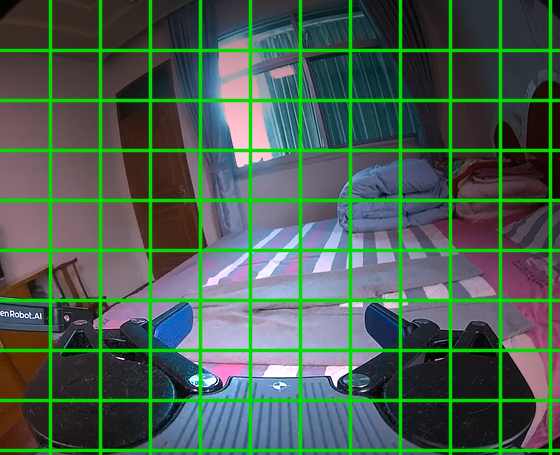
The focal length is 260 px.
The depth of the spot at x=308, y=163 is 2.01 m.
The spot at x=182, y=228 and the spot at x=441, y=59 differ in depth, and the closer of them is the spot at x=441, y=59.
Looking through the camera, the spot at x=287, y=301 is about 0.71 m away.
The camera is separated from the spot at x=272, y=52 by 1.85 m.
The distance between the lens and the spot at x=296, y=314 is 0.65 m.
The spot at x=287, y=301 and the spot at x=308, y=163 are 1.54 m apart.
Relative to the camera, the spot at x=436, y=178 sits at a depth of 1.01 m.
